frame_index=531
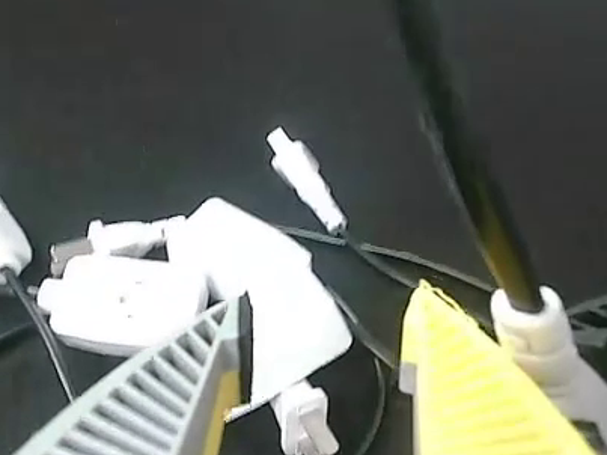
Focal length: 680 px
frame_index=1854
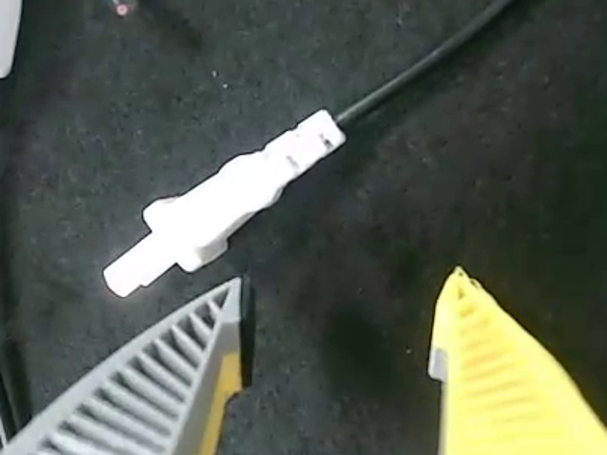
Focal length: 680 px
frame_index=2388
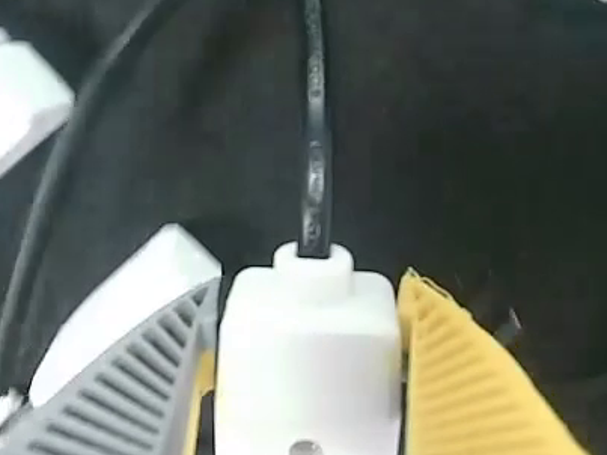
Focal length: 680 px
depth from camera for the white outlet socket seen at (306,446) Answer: 13.1 cm
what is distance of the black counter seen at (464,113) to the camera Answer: 17.9 cm
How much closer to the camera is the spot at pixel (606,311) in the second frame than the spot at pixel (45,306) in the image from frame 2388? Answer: 7.0 cm
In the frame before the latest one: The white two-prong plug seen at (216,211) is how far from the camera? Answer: 12.8 cm
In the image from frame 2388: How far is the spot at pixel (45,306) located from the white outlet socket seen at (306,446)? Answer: 10.1 cm
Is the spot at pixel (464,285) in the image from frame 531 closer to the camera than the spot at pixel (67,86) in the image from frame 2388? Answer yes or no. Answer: No
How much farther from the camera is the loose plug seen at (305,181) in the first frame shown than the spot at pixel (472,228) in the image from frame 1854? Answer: 17.2 cm
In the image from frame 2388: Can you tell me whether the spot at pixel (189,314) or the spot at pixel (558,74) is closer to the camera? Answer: The spot at pixel (189,314)
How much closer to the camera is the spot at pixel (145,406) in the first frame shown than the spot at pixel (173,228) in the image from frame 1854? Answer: 3.1 cm
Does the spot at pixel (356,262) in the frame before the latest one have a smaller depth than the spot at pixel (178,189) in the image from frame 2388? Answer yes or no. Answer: Yes
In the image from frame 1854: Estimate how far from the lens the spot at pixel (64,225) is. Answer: 15.9 cm
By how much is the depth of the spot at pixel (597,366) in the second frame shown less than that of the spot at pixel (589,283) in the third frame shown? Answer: 7.9 cm
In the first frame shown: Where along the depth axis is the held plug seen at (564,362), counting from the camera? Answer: 10.7 cm
